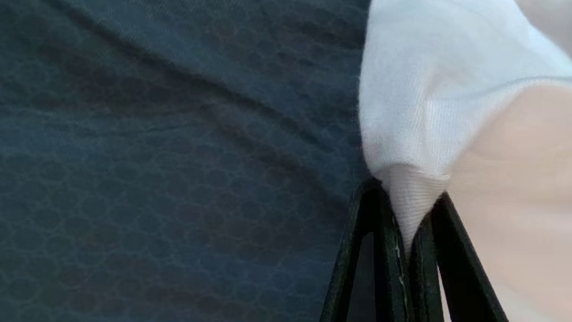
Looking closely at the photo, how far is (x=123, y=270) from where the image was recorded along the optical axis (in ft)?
0.524

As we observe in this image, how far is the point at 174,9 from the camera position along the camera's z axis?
7.15 inches

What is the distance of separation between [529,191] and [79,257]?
0.146 metres

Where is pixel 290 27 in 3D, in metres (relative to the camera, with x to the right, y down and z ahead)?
(0.002, -0.047, 0.190)

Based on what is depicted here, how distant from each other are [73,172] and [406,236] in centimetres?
10.5

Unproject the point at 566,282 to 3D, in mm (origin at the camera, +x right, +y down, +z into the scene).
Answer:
(103, 44, 174)

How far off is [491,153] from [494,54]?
1.53 inches

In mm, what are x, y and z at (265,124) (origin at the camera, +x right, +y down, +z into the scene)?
(-6, -12, 180)

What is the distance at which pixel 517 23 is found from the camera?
19.4 centimetres

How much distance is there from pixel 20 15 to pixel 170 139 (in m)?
0.056

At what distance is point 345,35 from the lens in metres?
0.193

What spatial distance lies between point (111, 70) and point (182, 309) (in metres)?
0.078

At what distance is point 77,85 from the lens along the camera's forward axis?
6.69 inches

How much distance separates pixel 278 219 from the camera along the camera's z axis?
0.174 metres

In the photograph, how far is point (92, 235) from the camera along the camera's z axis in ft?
0.524

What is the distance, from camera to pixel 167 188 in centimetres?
16.9

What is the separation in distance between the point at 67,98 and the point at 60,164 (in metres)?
0.021

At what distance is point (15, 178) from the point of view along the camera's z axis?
158mm
